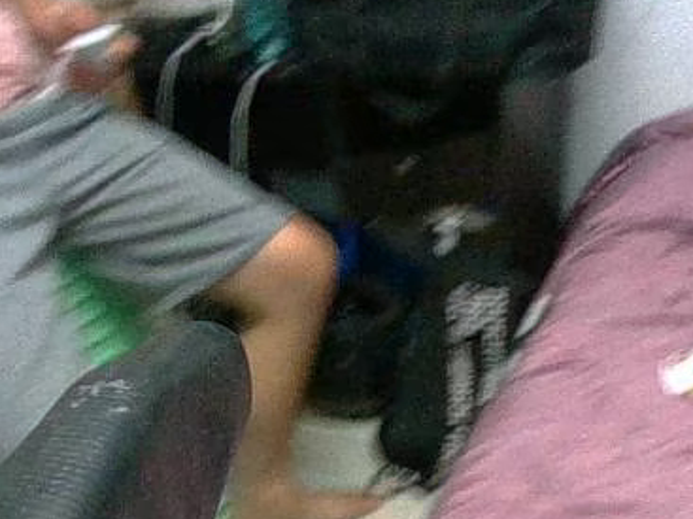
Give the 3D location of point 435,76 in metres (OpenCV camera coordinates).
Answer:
(0.126, -0.254, 1.087)

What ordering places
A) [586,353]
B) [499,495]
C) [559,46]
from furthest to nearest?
[559,46] → [586,353] → [499,495]

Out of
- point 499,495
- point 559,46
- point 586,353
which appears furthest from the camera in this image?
point 559,46

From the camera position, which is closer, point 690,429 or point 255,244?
point 690,429

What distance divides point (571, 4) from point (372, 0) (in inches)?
10.72

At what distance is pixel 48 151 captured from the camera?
0.921 meters

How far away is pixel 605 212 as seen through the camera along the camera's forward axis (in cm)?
111.4

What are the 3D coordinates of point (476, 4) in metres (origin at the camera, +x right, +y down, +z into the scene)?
(0.173, -0.334, 1.025)

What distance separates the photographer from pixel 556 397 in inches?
29.59

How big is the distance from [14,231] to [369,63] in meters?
0.533

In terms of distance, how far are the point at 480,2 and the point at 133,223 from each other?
52.1 cm

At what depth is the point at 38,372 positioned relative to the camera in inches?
28.91

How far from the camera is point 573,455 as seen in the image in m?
0.662

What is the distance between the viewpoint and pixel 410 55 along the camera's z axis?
42.92 inches

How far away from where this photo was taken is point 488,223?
1.199 m

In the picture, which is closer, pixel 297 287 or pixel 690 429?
pixel 690 429

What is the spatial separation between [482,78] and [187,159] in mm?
405

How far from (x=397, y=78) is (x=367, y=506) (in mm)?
650

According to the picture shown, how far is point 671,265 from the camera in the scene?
0.947 metres

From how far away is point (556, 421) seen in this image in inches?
28.12

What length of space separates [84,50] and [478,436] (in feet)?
2.083

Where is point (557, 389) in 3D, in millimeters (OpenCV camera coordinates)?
(216, 133, 764)
